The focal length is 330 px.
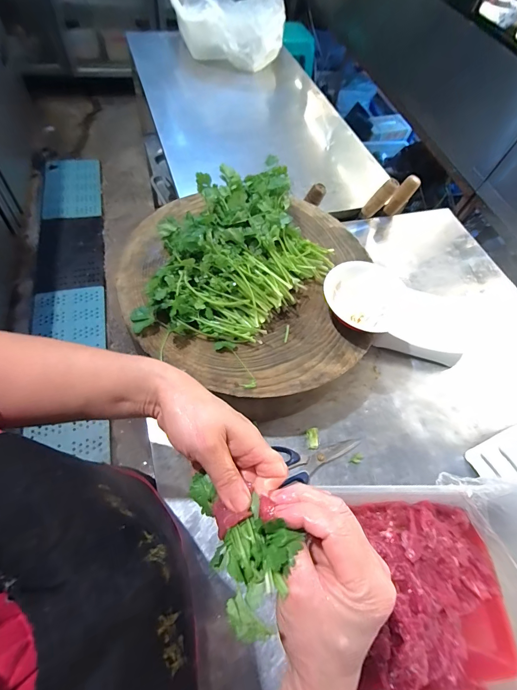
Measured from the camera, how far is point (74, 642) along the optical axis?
0.500ft

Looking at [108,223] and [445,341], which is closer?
[445,341]

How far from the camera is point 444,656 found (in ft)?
1.275

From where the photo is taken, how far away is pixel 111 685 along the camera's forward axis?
16.3 centimetres

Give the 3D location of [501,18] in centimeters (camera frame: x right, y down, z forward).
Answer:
(100.2, -136.1, 135.7)

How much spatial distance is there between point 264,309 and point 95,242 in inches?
57.81

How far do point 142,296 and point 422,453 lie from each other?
0.485m

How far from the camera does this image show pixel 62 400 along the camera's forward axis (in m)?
0.275

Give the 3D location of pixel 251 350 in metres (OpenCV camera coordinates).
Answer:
(-0.011, 0.005, 0.445)

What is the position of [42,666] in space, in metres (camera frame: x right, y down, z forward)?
(-0.090, 0.133, 0.137)

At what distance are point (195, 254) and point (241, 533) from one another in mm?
344

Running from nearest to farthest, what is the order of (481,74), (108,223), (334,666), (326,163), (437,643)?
(334,666) < (437,643) < (326,163) < (481,74) < (108,223)

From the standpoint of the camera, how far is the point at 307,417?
52.4cm

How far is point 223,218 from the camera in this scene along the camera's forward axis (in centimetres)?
49.1

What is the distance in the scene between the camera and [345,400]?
54.8cm

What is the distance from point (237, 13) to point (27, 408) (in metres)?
1.226

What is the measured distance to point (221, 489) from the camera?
0.792 feet

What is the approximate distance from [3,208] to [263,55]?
110.7 cm

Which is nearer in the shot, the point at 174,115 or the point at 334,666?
the point at 334,666

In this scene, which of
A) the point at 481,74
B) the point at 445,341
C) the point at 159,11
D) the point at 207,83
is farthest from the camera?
the point at 159,11

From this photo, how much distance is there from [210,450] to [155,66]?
3.904ft

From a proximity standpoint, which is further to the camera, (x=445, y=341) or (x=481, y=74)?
(x=481, y=74)

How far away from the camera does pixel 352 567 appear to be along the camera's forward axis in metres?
0.203
